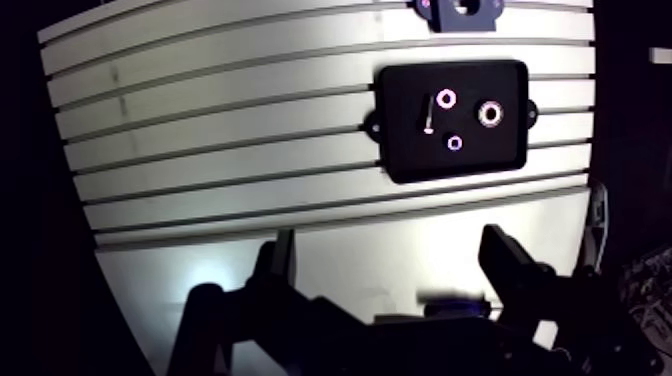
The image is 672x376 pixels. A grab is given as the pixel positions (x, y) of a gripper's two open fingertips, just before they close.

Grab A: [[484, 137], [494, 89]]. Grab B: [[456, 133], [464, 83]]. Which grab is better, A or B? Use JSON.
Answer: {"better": "A", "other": "misses"}

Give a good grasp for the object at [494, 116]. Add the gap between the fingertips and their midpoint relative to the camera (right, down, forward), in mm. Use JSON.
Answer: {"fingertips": [[479, 133], [495, 93]], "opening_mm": 59, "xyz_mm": [219, -104, 466]}

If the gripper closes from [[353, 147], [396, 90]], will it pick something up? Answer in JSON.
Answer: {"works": false, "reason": "slips"}

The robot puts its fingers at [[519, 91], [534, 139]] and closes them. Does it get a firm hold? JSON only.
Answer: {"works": false, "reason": "finger_hits_object"}

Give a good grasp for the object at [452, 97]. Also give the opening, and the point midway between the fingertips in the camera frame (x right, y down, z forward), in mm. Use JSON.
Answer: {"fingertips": [[445, 154], [462, 132]], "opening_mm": 38, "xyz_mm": [174, -64, 481]}

